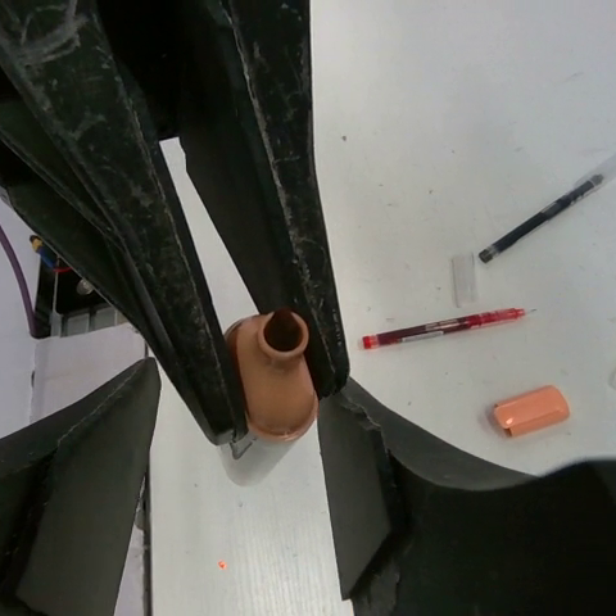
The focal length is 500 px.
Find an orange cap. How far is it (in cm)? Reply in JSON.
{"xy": [524, 413], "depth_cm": 31.8}
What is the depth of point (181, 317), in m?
0.08
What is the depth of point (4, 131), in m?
0.09
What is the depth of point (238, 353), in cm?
8.3
